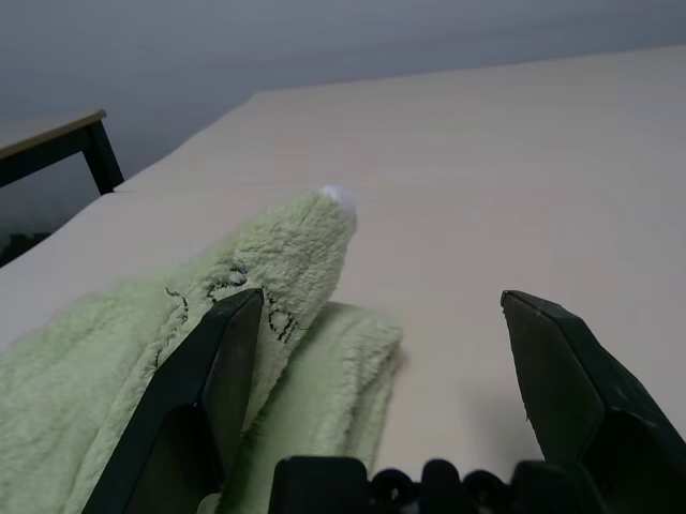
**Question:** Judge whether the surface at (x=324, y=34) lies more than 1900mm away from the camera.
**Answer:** No

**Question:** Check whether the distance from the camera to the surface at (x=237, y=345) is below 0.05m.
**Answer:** No

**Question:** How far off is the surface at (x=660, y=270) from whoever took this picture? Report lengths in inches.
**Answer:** I'd say 10.0in.

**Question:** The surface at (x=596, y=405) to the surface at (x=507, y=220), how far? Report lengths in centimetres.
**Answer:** ~27.4cm

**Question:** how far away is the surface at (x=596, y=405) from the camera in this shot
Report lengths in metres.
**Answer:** It's about 0.078m away.

